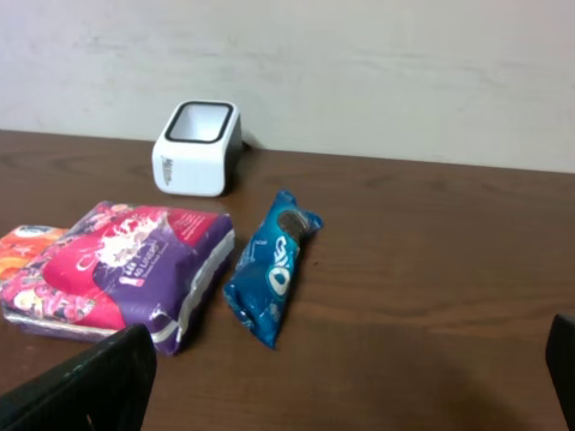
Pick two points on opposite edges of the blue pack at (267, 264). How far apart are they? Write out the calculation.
True size ≈ 5.1 cm
Endpoints: (241, 254), (293, 275)
Size in pixels = √((293 - 241)² + (275 - 254)²) = 56 px
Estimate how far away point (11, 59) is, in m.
0.57
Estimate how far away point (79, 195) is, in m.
0.47
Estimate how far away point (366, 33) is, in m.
0.51
